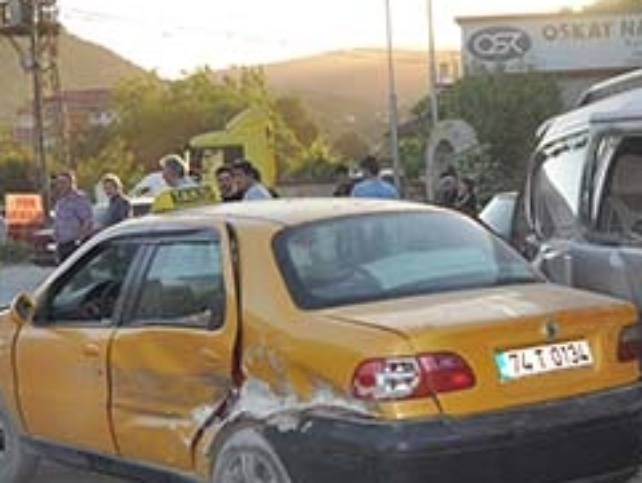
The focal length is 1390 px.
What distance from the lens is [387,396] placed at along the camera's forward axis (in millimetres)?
5258

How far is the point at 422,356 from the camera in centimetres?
525

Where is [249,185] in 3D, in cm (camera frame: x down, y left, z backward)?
(-47, 61, -1191)

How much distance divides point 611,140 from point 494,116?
98.1ft

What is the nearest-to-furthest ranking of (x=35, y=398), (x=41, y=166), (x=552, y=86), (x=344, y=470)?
(x=344, y=470) → (x=35, y=398) → (x=552, y=86) → (x=41, y=166)

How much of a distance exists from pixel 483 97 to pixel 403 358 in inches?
1257

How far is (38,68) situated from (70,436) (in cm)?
3925

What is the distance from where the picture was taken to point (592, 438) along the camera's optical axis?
18.0 feet

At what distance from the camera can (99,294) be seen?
6.93 m

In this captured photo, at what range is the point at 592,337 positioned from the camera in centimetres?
559

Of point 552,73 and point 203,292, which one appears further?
point 552,73

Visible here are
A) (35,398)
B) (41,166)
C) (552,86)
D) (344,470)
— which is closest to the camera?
(344,470)

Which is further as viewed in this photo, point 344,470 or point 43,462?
point 43,462

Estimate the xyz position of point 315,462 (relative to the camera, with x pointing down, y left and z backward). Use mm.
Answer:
(869, 21, -5436)

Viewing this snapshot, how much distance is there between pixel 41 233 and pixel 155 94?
42167 mm

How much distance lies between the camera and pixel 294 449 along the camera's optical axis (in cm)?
552

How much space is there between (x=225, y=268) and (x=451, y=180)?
10.9m

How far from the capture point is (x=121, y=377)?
6.55 metres

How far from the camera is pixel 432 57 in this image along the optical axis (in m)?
22.3

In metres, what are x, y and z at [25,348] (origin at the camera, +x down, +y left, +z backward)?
(0.55, 1.52, -7.25)

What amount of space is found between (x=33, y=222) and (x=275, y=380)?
30499 mm

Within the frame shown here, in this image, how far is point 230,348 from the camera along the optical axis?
593 centimetres

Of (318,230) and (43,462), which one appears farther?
(43,462)
